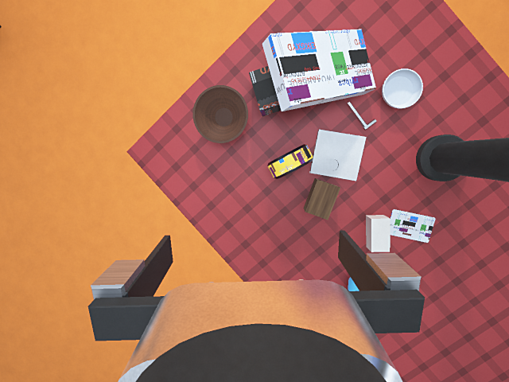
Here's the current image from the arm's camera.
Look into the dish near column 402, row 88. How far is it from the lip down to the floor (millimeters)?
17 millimetres.
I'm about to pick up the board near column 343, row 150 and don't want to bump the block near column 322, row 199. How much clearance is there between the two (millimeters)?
9 millimetres.
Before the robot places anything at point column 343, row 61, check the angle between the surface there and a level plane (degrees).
33 deg.
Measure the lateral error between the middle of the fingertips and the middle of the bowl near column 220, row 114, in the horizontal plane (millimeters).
176 millimetres.
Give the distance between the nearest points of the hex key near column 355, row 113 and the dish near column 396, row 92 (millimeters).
34 millimetres.
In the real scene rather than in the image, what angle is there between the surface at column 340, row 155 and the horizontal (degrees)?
1 deg.
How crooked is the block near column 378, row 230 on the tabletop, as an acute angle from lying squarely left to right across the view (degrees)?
87 deg.
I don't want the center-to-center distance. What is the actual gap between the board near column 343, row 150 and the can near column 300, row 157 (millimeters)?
14 millimetres.
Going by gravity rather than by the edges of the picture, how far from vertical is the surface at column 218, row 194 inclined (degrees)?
90 deg.
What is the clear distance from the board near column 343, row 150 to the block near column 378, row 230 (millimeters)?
77 millimetres.
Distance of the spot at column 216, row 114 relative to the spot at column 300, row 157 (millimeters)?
208 millimetres.
